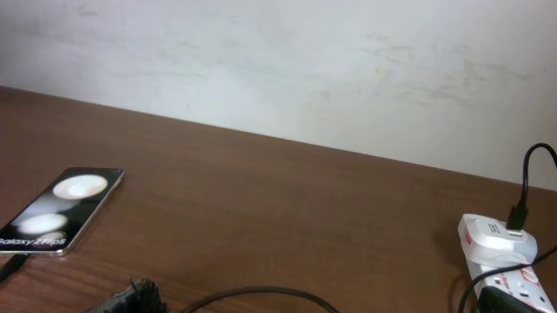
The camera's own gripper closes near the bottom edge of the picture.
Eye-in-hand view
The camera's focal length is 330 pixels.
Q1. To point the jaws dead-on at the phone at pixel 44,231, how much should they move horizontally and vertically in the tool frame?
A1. 28.5cm to the left, 11.6cm down

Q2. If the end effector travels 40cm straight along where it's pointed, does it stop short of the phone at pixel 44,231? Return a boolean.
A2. false

